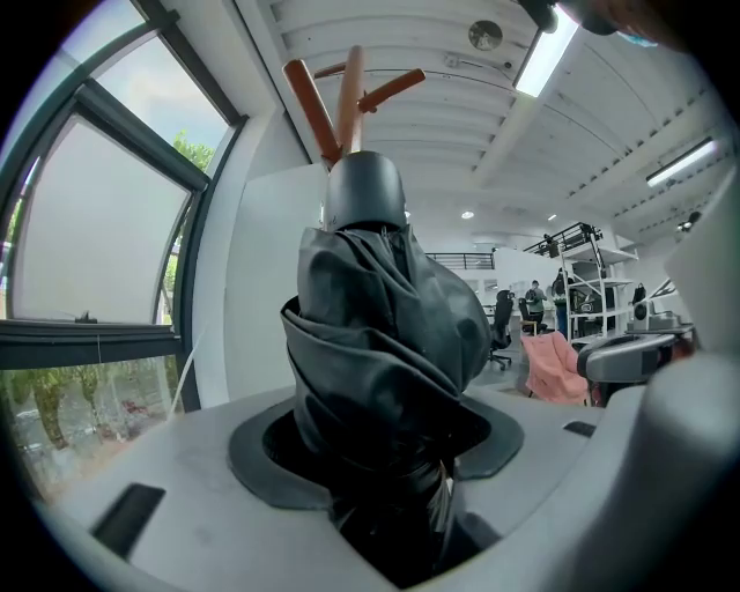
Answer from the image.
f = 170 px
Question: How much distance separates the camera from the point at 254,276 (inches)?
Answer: 24.2 in

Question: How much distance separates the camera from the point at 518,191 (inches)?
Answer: 70.7 in

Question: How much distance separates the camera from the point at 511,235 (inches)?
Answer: 139.6 in

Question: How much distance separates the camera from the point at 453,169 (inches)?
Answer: 69.8 in

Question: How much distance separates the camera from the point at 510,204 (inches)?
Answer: 78.4 in

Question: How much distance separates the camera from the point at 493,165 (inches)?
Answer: 56.7 in

